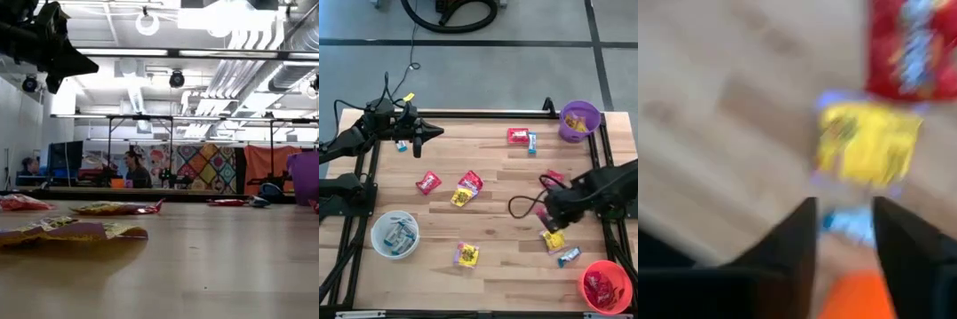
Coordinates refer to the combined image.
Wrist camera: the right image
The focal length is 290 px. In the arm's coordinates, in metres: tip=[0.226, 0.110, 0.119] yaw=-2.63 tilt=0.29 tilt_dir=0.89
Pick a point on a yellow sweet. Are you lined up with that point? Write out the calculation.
Yellow sweet: at (867, 146)
Spot straight below the gripper: (880, 112)
Offset right in the picture ≈ -0.007 m
Offset up in the picture ≈ -0.027 m
Picture right, in the arm's axes = (cos(yaw), sin(yaw)) = (cos(-2.63), sin(-2.63)) = (-0.872, -0.490)
Picture up, in the arm's axes = (-sin(yaw), cos(yaw)) = (0.490, -0.872)
Move = offset right × picture right + offset up × picture up = -0.007 × (-0.872, -0.490) + (-0.027) × (0.490, -0.872) = (-0.007, 0.027) m
Target = tip + move = (0.226, 0.110) + (-0.007, 0.027) = (0.219, 0.137) m
Distance to move = √((-0.007)² + 0.027²) = 0.028 m
Lined up (within 0.02 m)? 0.028 ≥ 0.02, so no
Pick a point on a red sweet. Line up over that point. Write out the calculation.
Red sweet: at (918, 44)
Spot straight below the gripper: (880, 112)
Offset right in the picture ≈ 0.020 m
Offset up in the picture ≈ 0.050 m
Picture right, in the arm's axes = (cos(yaw), sin(yaw)) = (cos(-2.63), sin(-2.63)) = (-0.872, -0.490)
Picture up, in the arm's axes = (-sin(yaw), cos(yaw)) = (0.490, -0.872)
Move = offset right × picture right + offset up × picture up = 0.020 × (-0.872, -0.490) + 0.050 × (0.490, -0.872) = (0.007, -0.053) m
Target = tip + move = (0.226, 0.110) + (0.007, -0.053) = (0.233, 0.057) m
Distance to move = √(0.007² + (-0.053)²) = 0.053 m
Lined up to begin with (within 0.02 m)? 0.053 ≥ 0.02, so no
